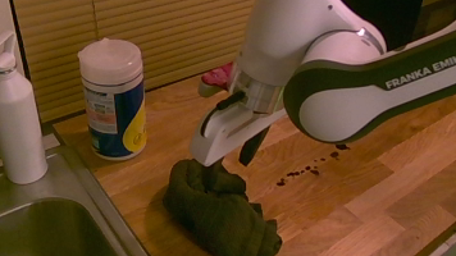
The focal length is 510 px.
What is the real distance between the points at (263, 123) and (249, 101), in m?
0.087
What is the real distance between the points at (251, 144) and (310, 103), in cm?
28.9
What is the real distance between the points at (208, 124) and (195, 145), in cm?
4.8
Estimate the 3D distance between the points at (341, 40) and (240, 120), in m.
0.170
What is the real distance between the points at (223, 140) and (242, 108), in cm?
4.8
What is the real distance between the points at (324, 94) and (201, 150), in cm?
20.8
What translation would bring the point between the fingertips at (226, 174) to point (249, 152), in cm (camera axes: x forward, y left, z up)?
1.1, -3.6, 3.3
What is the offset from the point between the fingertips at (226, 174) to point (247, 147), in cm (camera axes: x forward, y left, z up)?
0.9, -3.4, 4.1
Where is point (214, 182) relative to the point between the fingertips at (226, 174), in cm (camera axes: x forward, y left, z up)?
-5.5, 1.4, -0.1
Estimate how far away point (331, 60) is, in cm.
54.5
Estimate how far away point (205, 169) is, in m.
0.742
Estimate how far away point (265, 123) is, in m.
0.743
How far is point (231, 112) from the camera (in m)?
0.653
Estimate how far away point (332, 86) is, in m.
0.520
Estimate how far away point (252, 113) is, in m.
0.678
